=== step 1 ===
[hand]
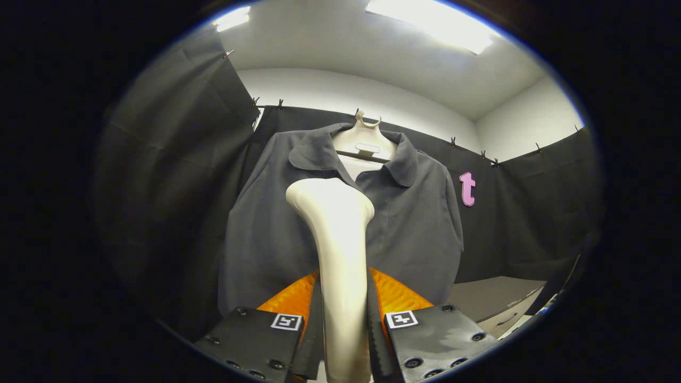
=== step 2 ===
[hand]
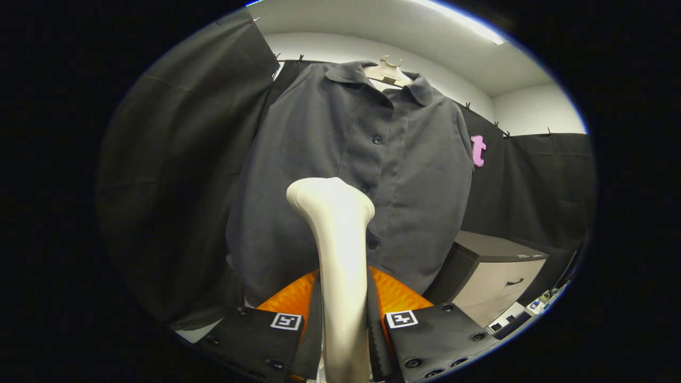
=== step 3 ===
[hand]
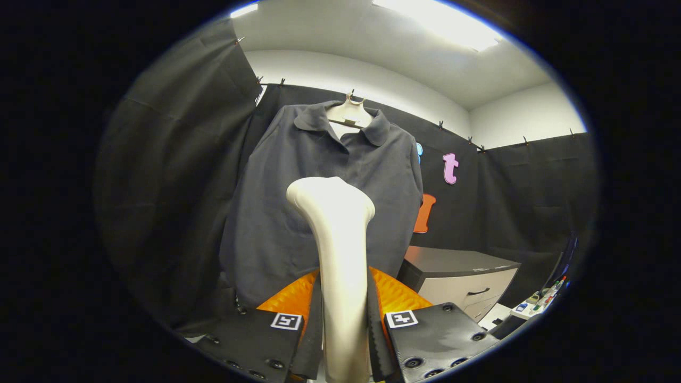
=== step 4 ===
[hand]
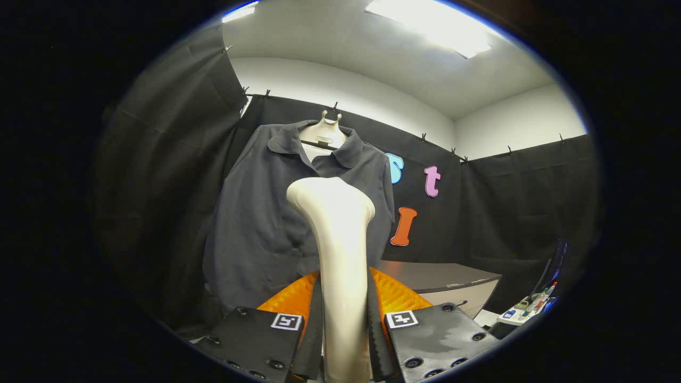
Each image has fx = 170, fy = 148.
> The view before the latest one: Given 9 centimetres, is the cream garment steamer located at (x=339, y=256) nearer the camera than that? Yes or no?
No
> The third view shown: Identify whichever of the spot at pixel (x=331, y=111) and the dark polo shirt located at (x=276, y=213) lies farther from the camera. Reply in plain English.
Of the two, the spot at pixel (x=331, y=111) and the dark polo shirt located at (x=276, y=213), the farther is the spot at pixel (x=331, y=111).
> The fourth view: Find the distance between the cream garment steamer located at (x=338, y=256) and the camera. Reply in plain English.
The camera is separated from the cream garment steamer located at (x=338, y=256) by 11.2 centimetres.
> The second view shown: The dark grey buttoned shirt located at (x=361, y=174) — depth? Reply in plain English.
Looking through the camera, the dark grey buttoned shirt located at (x=361, y=174) is about 28.0 centimetres away.
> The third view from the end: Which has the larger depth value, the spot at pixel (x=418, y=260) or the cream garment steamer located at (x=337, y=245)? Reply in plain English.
Comparing the cream garment steamer located at (x=337, y=245) and the spot at pixel (x=418, y=260), the more distant object is the spot at pixel (x=418, y=260).
